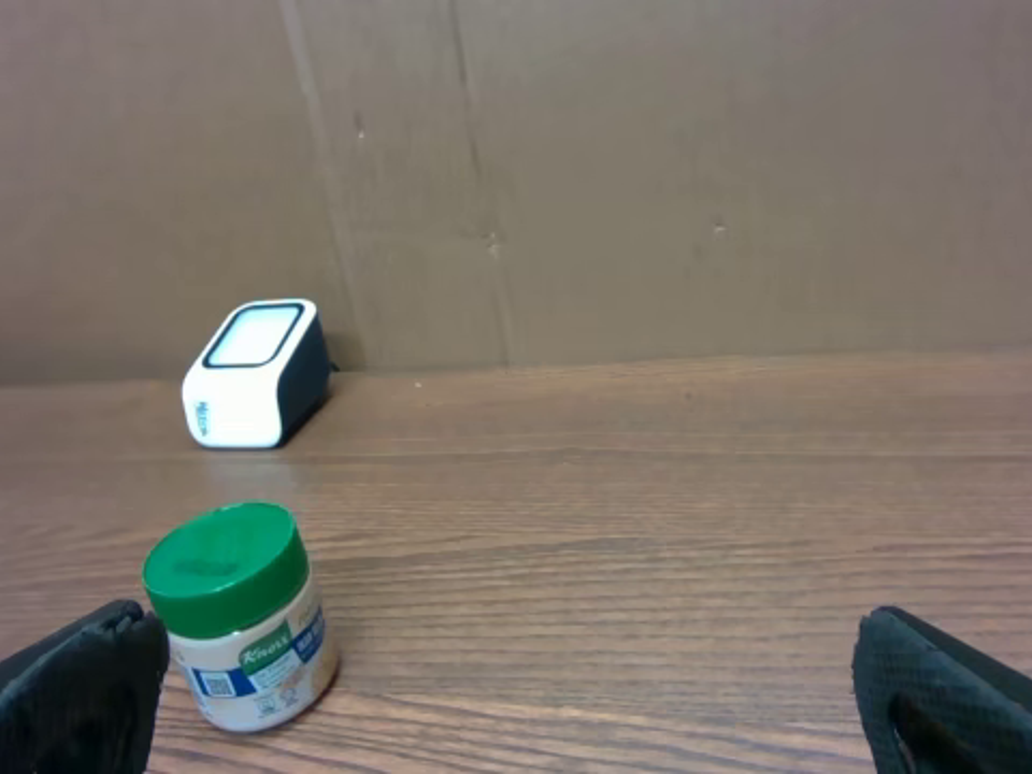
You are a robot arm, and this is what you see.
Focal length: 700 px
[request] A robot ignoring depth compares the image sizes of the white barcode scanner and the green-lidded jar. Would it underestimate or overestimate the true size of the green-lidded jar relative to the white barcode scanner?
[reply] Overestimate
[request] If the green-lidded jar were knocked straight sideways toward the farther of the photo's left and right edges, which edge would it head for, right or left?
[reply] Right
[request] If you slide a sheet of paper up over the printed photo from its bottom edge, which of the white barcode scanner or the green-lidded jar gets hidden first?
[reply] The green-lidded jar
